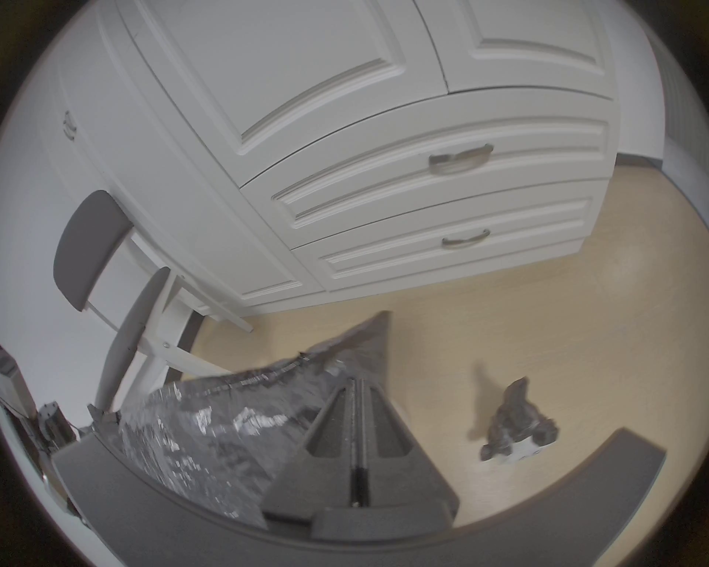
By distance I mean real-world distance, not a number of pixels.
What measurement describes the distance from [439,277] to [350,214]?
1.005 ft

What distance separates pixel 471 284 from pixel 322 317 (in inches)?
18.48

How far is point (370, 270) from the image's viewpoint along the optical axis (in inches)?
19.35

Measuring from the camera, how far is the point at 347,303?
62.6cm

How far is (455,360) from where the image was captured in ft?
1.28

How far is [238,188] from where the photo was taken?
32.1cm

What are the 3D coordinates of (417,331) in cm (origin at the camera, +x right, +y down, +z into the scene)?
(16.2, 12.2, 47.5)

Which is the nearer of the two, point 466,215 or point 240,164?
point 240,164

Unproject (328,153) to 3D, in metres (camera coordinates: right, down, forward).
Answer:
(-0.041, -0.210, 0.270)

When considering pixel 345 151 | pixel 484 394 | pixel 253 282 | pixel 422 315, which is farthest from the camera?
pixel 253 282

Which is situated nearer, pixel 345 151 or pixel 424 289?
pixel 345 151

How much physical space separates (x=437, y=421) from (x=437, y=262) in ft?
1.19

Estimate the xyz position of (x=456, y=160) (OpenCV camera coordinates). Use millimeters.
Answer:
(162, -196, 249)

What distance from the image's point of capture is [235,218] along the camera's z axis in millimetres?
381

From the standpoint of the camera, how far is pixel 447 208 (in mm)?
331

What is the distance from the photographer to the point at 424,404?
1.199ft

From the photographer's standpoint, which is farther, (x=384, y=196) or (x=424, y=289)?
(x=424, y=289)

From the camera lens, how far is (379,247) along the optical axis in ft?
1.42

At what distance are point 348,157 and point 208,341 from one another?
3.644 feet

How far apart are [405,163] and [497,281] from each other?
1.315 feet

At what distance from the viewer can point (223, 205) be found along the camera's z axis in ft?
1.16

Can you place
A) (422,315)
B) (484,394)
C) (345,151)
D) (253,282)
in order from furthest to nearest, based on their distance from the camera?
(253,282), (422,315), (484,394), (345,151)

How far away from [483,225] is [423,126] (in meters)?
0.24
